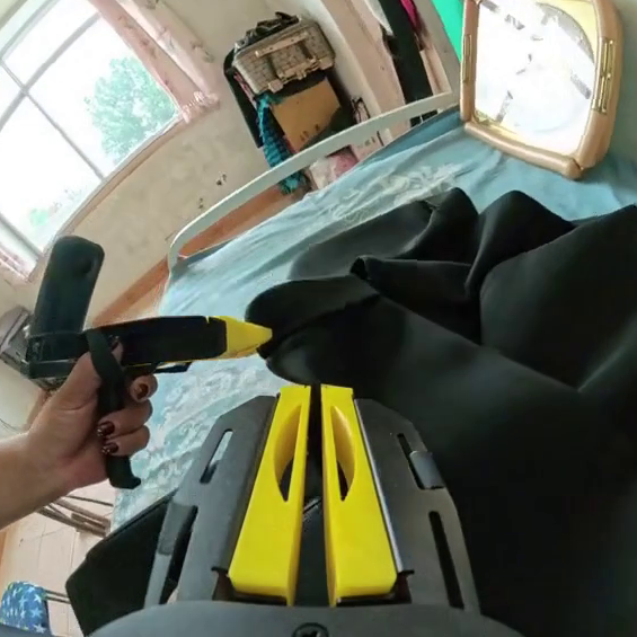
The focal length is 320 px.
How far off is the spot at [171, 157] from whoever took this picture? 101.5 inches
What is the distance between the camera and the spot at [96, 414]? 6.9 inches
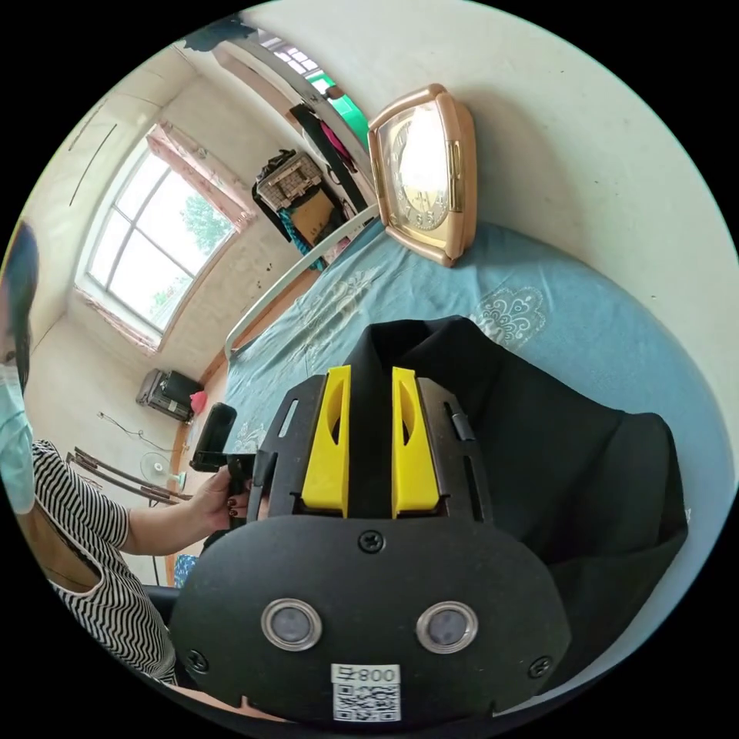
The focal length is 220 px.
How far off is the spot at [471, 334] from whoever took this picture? 9.9 inches
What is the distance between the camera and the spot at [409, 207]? 18.9 inches
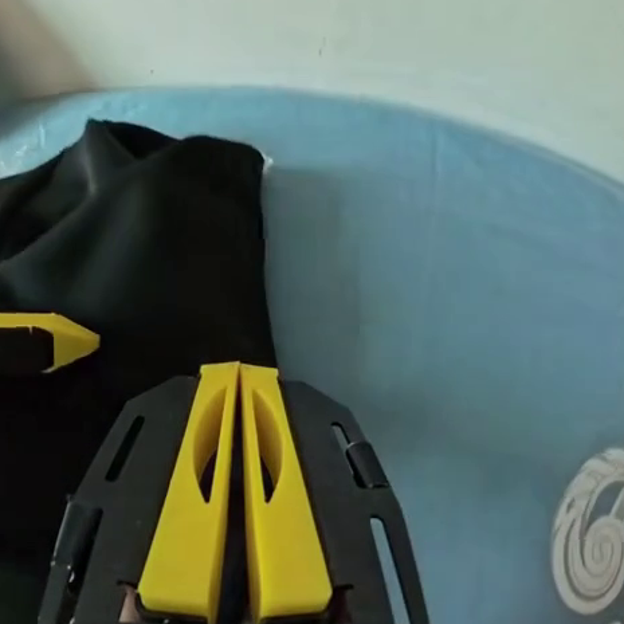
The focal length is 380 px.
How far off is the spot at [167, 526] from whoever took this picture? 2.3 inches
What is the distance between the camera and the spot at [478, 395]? 9.0 inches
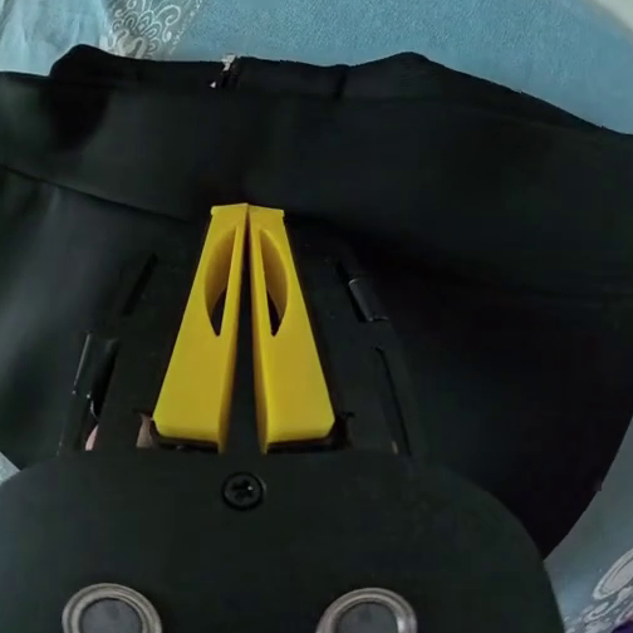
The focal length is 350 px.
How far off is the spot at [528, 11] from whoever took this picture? 6.7 inches
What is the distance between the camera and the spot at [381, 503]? 2.2 inches
